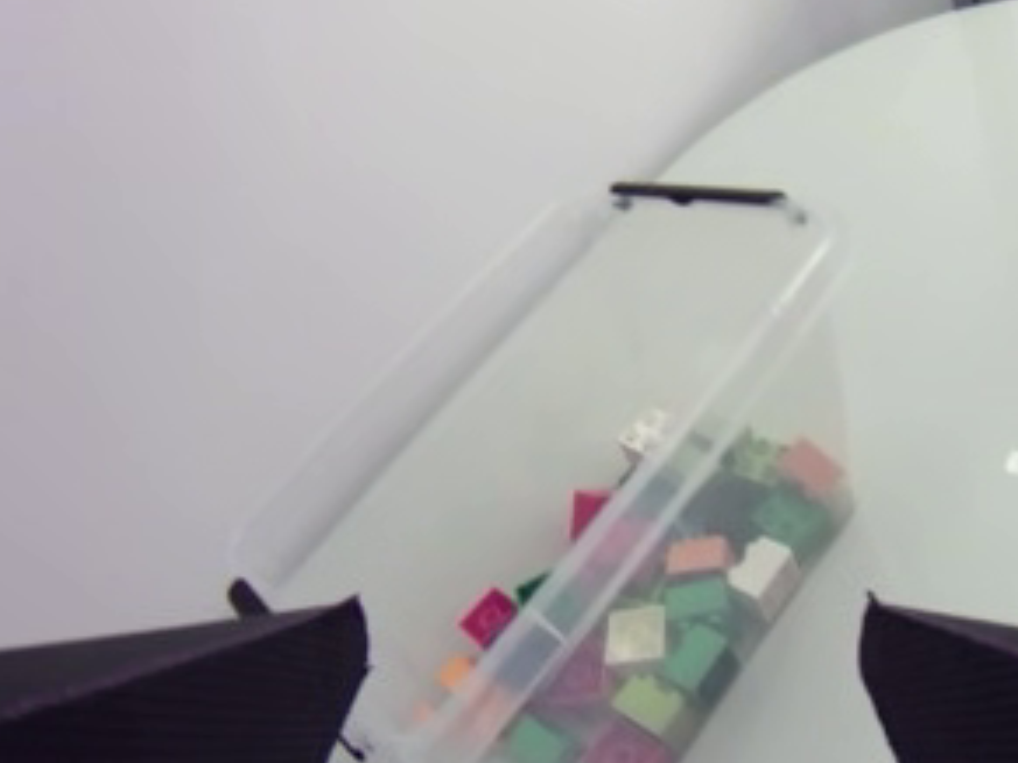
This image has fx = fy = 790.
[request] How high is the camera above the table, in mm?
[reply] about 361 mm
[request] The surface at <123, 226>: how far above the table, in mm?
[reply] about 289 mm
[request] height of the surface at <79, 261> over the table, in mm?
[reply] about 293 mm
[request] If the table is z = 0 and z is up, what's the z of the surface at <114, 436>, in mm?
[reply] about 183 mm
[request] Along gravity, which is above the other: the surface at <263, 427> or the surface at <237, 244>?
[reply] the surface at <237, 244>
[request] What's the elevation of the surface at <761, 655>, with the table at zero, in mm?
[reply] about 0 mm
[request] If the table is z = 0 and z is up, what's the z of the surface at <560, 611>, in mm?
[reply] about 173 mm
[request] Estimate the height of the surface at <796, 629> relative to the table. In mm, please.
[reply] about 0 mm
